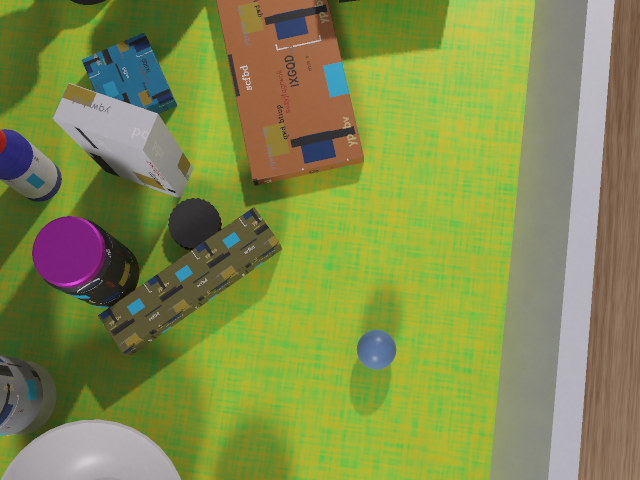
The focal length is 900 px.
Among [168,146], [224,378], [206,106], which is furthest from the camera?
[206,106]

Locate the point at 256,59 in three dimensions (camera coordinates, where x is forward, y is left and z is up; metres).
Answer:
(0.969, 0.069, 0.195)

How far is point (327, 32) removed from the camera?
971 mm

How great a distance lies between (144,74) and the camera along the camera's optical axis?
37.90 inches

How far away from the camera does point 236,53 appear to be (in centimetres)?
97.1

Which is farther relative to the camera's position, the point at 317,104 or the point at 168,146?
the point at 317,104

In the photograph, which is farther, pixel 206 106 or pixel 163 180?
pixel 206 106

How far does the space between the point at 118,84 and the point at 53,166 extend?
0.366 feet

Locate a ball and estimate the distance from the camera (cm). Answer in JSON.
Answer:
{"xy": [376, 349], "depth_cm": 87.9}

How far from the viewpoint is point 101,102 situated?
31.62 inches

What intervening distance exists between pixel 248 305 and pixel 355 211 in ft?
0.493

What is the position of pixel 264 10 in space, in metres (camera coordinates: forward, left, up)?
(0.980, 0.061, 0.251)

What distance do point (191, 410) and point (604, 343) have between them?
1.124 m

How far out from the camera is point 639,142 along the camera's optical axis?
6.151ft

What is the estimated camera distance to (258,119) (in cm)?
95.4

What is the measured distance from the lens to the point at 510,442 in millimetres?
791

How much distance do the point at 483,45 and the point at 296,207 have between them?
273 millimetres

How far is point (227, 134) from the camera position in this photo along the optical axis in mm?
974
